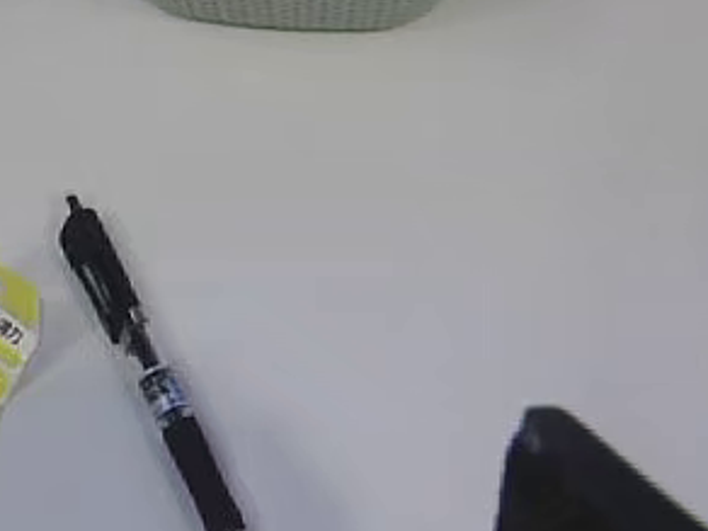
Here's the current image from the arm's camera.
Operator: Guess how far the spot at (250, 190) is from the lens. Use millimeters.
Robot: 417mm
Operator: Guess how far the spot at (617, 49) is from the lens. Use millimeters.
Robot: 455mm
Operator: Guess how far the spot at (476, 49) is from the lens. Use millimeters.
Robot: 452mm
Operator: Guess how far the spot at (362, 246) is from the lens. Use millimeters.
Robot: 409mm
